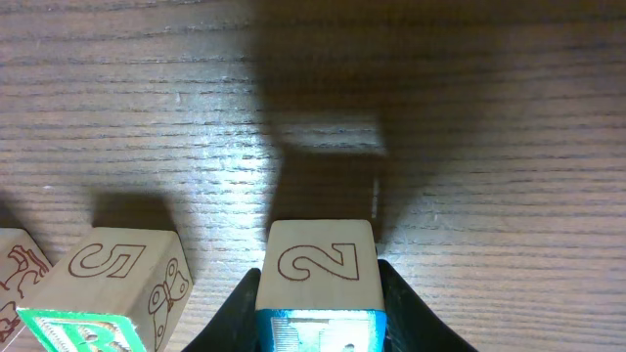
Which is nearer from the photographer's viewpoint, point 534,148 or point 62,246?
point 534,148

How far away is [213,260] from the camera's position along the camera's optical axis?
0.11 meters

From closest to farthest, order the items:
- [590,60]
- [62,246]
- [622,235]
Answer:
[590,60], [622,235], [62,246]

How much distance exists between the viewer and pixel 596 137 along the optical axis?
0.247ft

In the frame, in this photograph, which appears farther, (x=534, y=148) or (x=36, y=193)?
(x=36, y=193)

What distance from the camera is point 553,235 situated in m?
0.09

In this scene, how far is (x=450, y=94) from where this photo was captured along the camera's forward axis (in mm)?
73

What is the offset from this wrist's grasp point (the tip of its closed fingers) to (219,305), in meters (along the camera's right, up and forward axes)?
(-0.035, -0.016, 0.028)

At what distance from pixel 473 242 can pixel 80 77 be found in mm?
116

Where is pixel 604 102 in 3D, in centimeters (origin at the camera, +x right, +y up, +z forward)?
(6.6, 1.6, 7.1)

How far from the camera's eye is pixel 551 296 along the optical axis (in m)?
0.11

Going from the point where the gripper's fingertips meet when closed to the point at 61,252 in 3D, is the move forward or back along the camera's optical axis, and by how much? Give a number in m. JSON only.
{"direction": "forward", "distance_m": 0.018}

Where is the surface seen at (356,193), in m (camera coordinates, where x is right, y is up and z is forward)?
(0.013, -0.005, 0.089)

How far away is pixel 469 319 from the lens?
116 millimetres

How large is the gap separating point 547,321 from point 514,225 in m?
0.05

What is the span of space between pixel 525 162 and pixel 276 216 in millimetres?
69

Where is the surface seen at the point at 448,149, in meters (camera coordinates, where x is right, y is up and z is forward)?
(0.035, 0.006, 0.080)

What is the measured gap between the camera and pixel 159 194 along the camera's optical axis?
0.10 meters

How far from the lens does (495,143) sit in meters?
0.08

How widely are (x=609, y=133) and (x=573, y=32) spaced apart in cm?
2.8

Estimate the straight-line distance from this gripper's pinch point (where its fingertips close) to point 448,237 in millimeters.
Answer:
45

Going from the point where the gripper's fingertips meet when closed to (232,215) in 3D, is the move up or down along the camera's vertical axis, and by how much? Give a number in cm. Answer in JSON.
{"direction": "up", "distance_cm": 2.2}

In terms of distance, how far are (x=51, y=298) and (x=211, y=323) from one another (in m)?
0.05

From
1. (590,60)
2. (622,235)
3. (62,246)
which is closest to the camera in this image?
(590,60)

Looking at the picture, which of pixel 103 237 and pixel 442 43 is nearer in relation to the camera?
pixel 442 43

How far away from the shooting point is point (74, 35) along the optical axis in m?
0.07

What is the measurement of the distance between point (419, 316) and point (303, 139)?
0.157 ft
